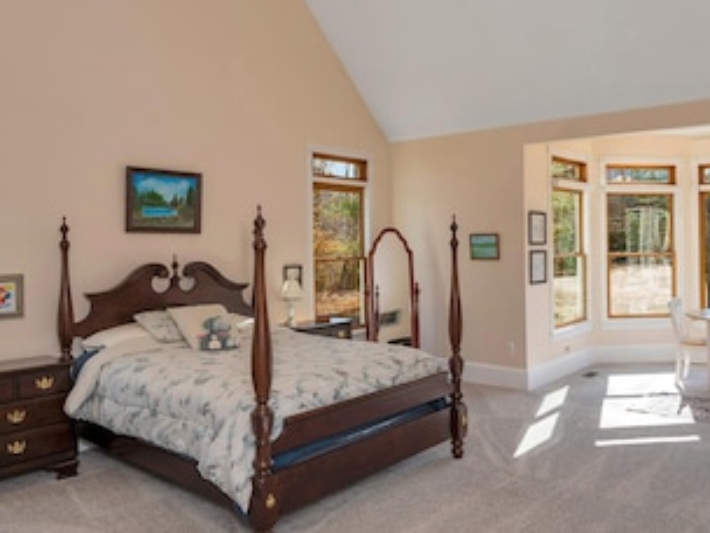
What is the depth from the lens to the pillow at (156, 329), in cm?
462.9
